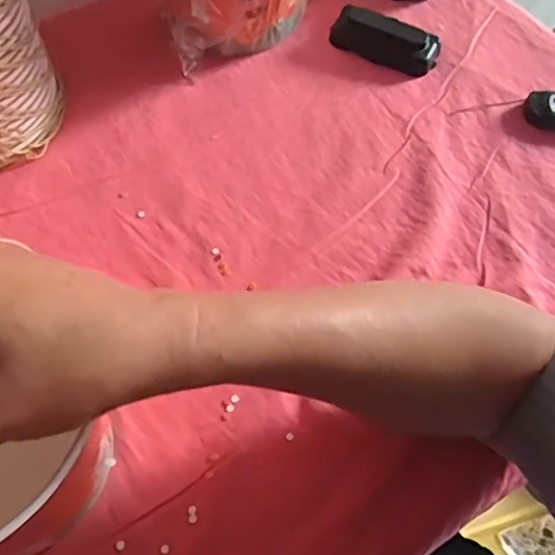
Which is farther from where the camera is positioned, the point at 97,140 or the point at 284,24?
the point at 284,24

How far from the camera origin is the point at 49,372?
0.755 ft

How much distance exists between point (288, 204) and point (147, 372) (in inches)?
11.50

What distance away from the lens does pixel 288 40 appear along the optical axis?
0.605 meters

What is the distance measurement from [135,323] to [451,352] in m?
0.175

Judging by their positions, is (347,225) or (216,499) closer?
(216,499)

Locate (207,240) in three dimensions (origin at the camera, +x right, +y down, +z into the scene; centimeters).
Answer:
(-5.7, -3.0, 49.2)

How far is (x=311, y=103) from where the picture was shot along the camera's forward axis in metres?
0.566

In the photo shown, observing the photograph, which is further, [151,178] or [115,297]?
[151,178]

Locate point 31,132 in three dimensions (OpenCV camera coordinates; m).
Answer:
(-0.212, -0.126, 0.516)

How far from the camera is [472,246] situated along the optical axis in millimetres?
504

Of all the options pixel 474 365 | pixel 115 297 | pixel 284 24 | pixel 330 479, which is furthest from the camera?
pixel 284 24

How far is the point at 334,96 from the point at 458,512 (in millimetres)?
373

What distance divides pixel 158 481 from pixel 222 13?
1.306ft

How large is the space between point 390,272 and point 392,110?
0.177m

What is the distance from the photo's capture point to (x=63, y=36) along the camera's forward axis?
0.605m

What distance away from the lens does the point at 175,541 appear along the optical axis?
387mm

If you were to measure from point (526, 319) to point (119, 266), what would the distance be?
0.298m

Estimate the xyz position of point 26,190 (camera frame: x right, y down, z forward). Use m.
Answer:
(-0.212, -0.074, 0.508)

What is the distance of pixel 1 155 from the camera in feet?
1.651

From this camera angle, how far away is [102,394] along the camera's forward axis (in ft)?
0.794

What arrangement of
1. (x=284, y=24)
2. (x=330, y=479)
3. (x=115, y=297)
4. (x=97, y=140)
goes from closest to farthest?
(x=115, y=297) < (x=330, y=479) < (x=97, y=140) < (x=284, y=24)

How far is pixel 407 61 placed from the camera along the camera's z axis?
23.77 inches
